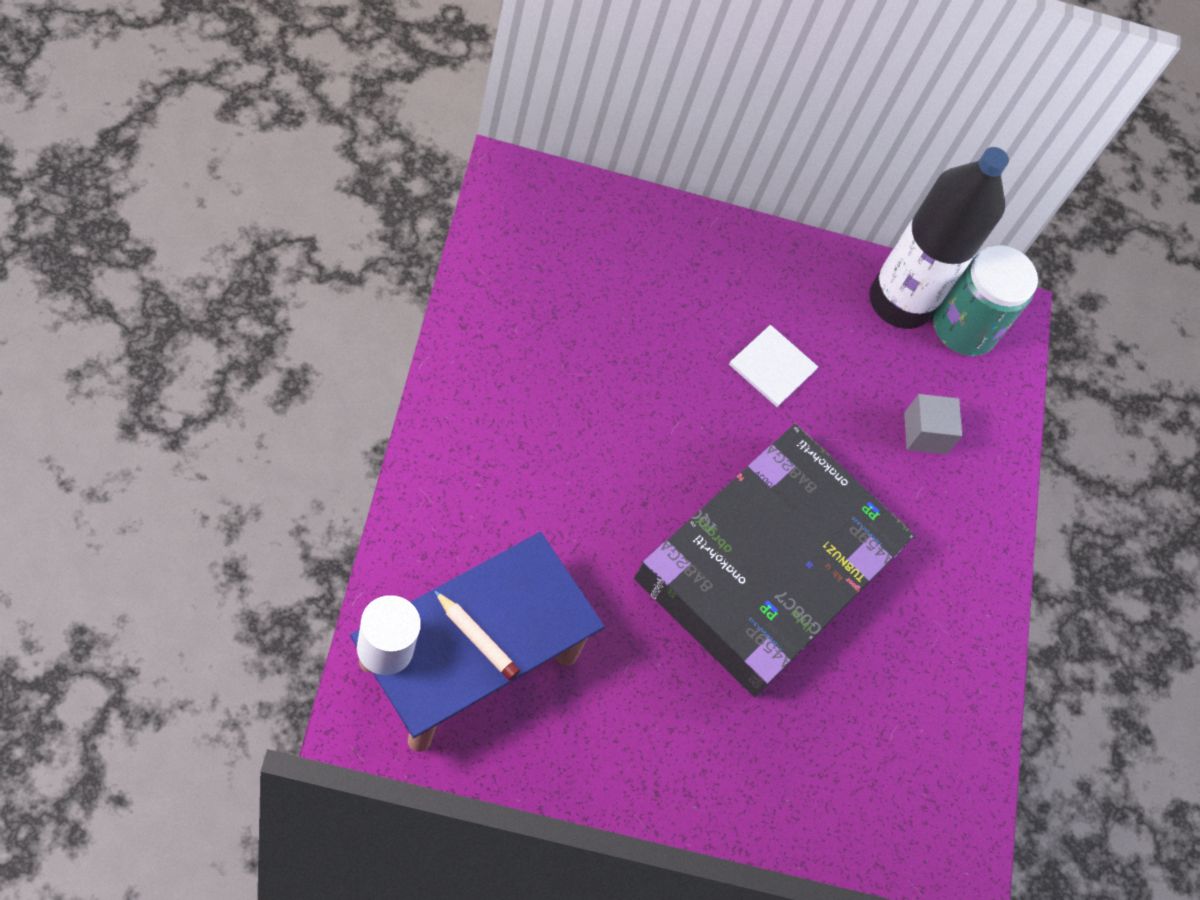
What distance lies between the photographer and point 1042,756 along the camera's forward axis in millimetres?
2899

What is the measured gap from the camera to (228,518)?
9.222 feet

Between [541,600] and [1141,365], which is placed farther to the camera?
[1141,365]

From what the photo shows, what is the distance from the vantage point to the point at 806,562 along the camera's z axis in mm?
1897

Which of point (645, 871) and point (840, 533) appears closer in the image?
point (645, 871)

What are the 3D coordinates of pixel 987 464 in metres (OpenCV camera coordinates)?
(0.484, 0.018, 2.066)

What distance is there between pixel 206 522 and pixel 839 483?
1276 mm

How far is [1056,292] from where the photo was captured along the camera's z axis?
336.1 cm

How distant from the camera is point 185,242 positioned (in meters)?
3.033

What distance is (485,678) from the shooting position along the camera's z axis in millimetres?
1723

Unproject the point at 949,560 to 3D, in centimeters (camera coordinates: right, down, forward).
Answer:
(42.1, 13.3, 199.5)

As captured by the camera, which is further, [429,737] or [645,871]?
[429,737]

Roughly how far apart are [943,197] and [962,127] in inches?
12.18

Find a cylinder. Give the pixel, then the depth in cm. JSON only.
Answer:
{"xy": [388, 635], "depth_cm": 164.6}

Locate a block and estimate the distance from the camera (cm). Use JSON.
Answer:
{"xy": [933, 424], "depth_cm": 201.4}

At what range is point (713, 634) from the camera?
1844 mm

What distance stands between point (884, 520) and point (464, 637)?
0.529 meters

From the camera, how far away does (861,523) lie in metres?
1.933

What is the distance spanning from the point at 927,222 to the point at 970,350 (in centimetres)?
22.2
